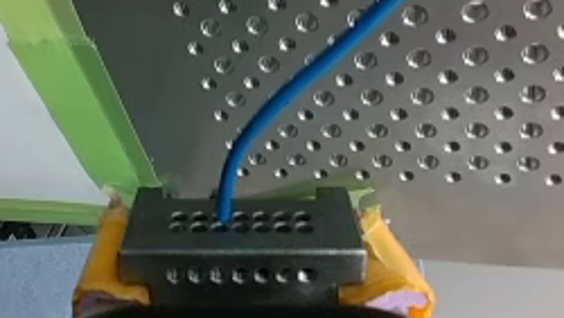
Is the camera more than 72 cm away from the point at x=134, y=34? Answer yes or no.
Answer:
no
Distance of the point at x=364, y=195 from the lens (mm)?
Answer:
roughly 340 mm
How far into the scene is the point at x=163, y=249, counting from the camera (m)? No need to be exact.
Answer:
roughly 0.11 m
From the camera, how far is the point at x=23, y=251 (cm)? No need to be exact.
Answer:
roughly 44 cm
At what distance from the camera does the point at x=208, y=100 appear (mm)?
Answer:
roughly 309 mm
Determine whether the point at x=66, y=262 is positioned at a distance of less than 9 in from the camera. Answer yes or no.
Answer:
no
